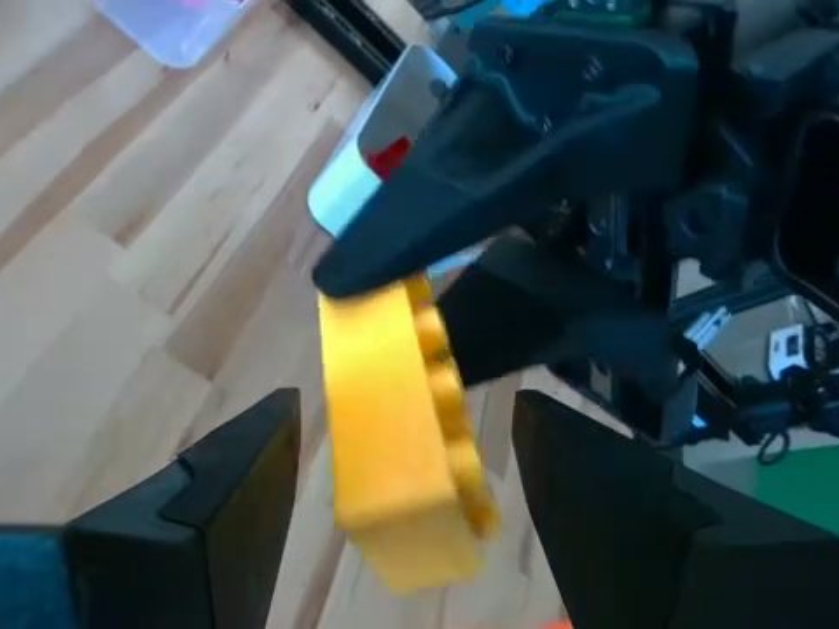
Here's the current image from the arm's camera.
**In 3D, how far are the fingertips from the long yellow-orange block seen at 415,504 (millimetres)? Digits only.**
17

